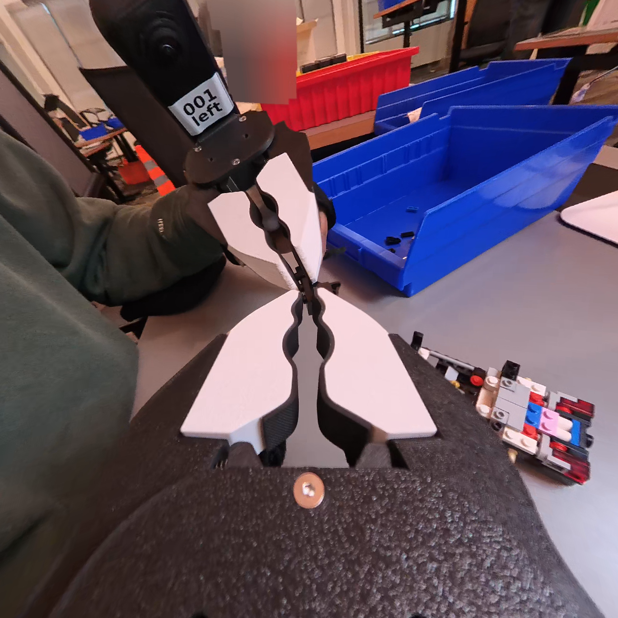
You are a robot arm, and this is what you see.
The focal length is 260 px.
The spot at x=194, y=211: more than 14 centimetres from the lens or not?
yep
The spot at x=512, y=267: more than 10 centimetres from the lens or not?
yep
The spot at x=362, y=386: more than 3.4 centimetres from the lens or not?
yep
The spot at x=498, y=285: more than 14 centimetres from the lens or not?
yep
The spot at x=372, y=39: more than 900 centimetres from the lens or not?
nope
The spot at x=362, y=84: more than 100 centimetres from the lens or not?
nope
